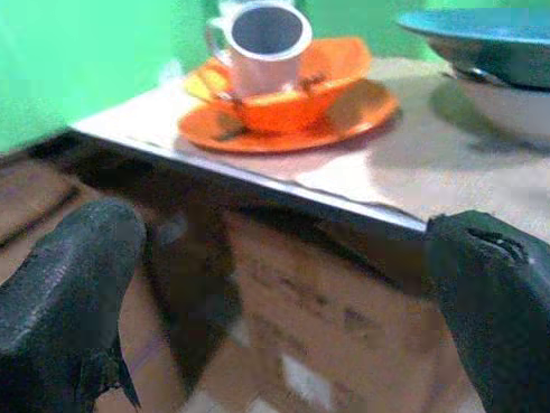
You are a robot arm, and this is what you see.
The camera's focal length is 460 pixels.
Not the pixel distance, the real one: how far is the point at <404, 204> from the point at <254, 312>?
~503 mm.

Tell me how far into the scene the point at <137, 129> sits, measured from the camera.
~518 mm.

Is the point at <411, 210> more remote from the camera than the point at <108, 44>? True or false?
False.

